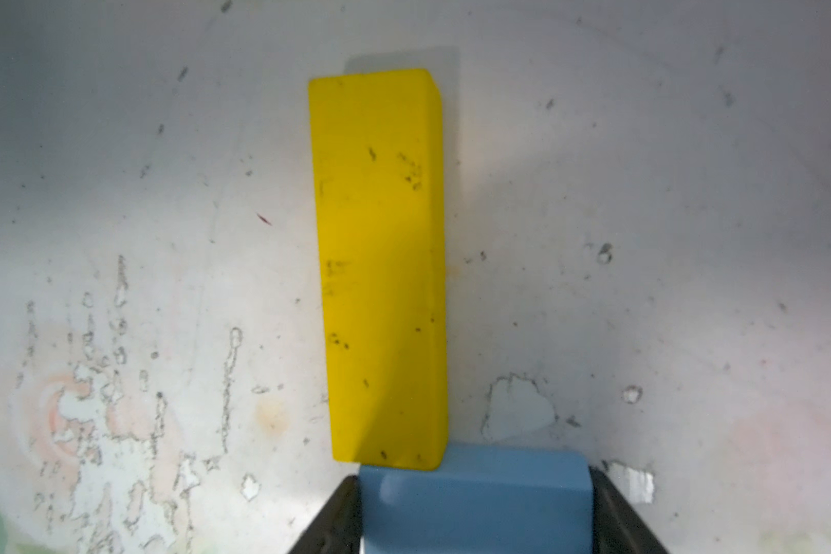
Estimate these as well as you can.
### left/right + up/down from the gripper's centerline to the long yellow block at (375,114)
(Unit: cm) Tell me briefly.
You'd go 2.0 cm left and 8.5 cm up.

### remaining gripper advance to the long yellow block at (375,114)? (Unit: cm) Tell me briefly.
About 2.3 cm, forward only.

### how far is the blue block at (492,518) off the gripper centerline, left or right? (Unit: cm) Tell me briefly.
Close to 0.7 cm right.

